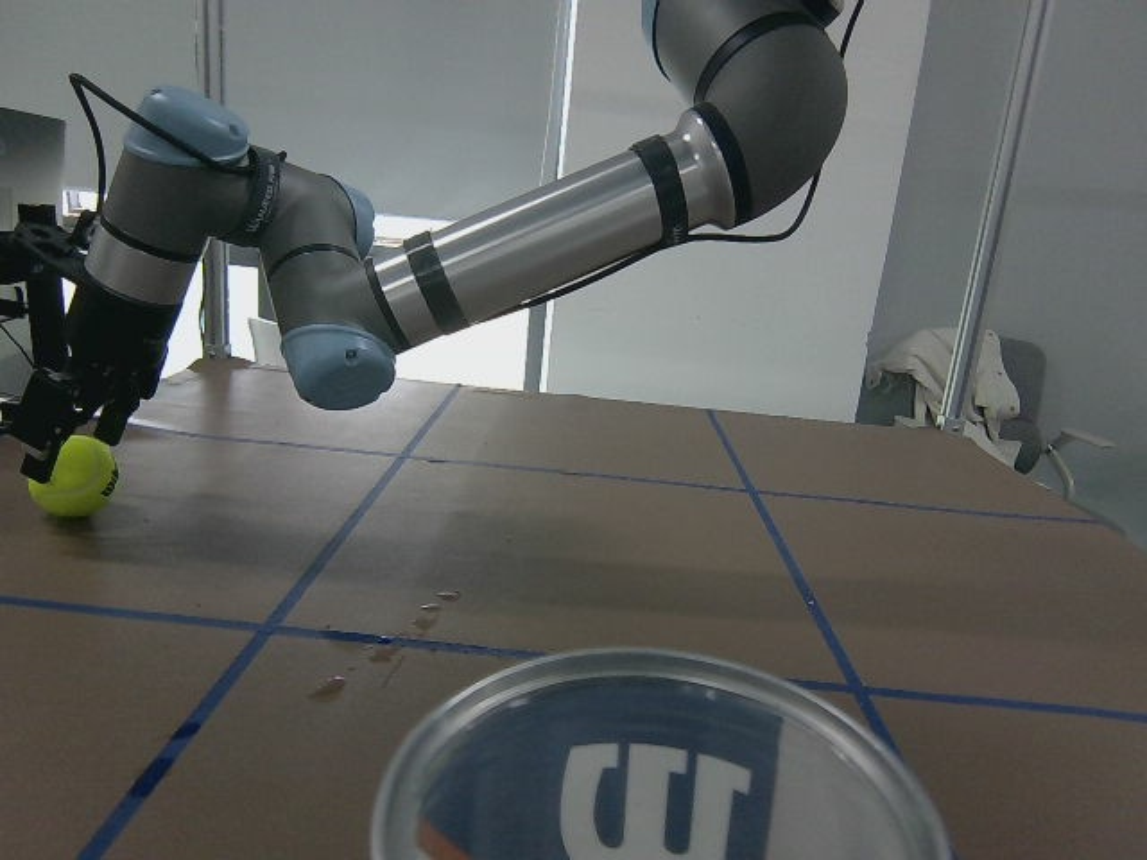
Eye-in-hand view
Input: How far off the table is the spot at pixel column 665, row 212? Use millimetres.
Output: 295 mm
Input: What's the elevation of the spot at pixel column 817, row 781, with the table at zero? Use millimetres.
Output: 0 mm
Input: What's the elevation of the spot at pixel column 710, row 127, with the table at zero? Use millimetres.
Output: 353 mm
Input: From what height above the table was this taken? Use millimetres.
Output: 295 mm
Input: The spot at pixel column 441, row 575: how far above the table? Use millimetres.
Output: 0 mm
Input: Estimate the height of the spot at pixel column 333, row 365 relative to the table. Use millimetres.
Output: 169 mm
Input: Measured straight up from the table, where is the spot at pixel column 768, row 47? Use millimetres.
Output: 409 mm
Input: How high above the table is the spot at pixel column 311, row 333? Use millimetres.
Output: 189 mm
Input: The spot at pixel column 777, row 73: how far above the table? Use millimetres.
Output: 392 mm
